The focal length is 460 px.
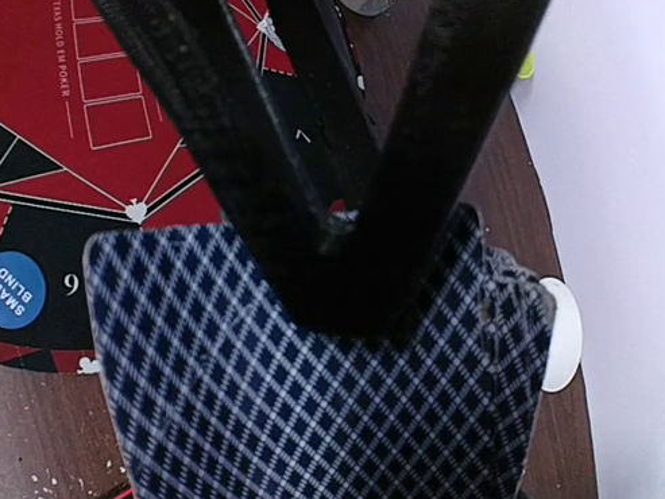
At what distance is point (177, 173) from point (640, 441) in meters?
0.622

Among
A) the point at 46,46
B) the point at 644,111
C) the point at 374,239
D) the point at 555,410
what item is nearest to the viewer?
the point at 374,239

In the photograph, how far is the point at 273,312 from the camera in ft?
0.191

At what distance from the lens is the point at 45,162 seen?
0.265 metres

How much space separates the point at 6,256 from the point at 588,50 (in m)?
0.621

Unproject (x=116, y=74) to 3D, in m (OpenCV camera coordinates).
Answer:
(-0.162, -0.129, 0.299)

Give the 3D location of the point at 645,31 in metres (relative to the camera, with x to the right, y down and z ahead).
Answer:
(0.360, -0.251, 0.400)

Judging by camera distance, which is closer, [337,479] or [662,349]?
[337,479]

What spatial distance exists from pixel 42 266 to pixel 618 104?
588 millimetres

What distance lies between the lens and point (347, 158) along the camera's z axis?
4.00 inches

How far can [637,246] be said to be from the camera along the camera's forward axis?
1.514ft

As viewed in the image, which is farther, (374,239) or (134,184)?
(134,184)

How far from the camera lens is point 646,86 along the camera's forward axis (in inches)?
16.40

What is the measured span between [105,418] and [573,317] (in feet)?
1.485

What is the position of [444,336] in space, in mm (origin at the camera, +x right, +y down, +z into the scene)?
(15, 12, 61)

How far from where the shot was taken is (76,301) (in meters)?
0.263

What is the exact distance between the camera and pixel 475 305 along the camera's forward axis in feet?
0.200

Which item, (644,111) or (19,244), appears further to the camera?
(644,111)

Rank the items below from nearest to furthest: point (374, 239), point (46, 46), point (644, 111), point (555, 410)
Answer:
point (374, 239) < point (46, 46) < point (644, 111) < point (555, 410)

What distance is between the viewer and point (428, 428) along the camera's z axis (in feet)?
0.202

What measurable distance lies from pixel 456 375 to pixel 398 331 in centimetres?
1.1

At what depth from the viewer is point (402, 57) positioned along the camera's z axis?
18.17 inches

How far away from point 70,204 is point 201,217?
0.094 metres
